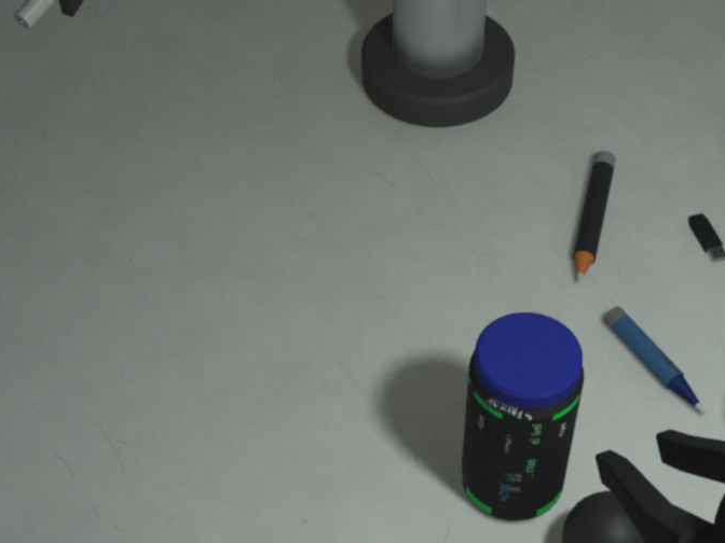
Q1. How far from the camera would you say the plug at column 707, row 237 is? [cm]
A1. roughly 102.9 cm

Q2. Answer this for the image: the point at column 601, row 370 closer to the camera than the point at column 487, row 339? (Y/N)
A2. N

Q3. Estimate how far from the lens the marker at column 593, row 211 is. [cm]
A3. roughly 103.5 cm

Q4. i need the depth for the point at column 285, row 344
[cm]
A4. roughly 97.9 cm

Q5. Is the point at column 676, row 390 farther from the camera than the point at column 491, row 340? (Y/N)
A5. Y

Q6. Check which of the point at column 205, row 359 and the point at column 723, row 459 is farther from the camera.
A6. the point at column 205, row 359

